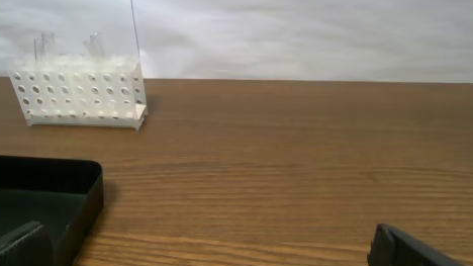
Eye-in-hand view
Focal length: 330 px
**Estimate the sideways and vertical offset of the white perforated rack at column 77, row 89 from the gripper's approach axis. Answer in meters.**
left: 0.194 m, down: 0.082 m

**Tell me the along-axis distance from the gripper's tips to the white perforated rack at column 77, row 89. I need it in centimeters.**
36.7 cm

